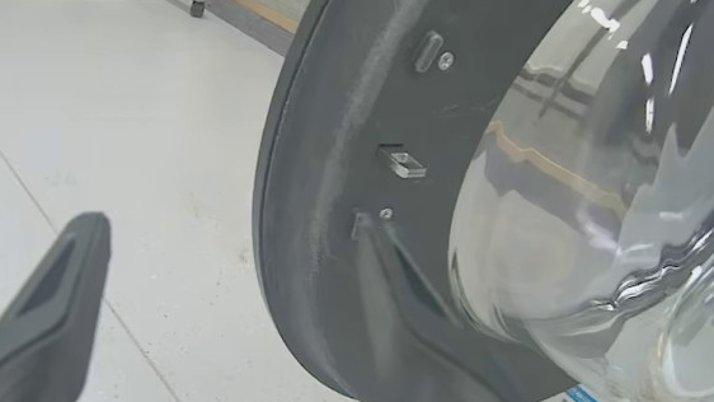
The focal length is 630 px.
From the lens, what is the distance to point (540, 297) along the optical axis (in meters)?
0.336

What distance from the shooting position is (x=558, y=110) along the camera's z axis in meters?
0.293

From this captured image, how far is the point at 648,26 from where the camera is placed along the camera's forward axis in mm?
279

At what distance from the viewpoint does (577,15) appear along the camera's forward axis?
27.9cm

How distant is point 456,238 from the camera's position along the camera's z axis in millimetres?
332

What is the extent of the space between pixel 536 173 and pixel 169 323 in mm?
642

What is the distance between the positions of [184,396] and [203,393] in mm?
23

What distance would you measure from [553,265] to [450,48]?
0.128 metres

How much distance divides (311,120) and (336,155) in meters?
0.018

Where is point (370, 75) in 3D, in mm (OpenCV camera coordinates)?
(6, -48, 247)

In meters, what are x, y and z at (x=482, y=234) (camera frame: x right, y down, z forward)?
(0.062, 0.017, 0.331)

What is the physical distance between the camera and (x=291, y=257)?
298mm

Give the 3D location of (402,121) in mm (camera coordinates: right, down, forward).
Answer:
(19, -32, 264)

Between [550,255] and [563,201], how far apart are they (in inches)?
1.17

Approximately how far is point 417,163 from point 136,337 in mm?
628

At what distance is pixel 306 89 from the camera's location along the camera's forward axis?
260mm

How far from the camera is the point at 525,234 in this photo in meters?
0.322

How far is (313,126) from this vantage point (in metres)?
0.263
